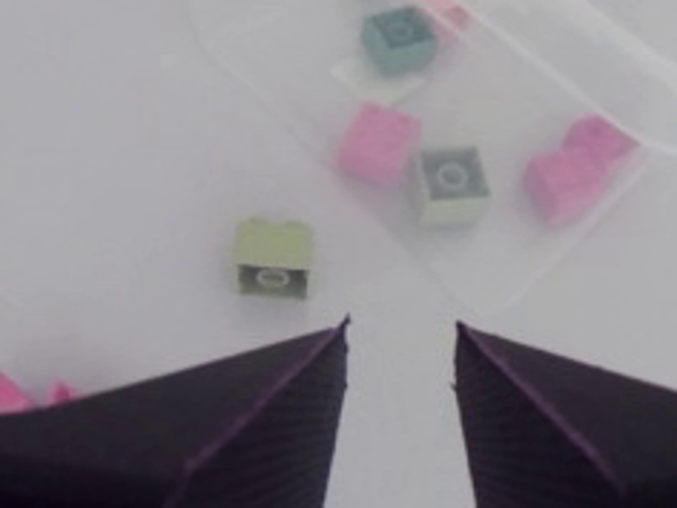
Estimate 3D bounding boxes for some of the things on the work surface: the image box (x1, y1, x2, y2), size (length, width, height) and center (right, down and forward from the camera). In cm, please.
1. small green object: [232, 218, 313, 298]; [3.0, 2.1, 3.1]; [-2.7, 0.4, 27.5] cm

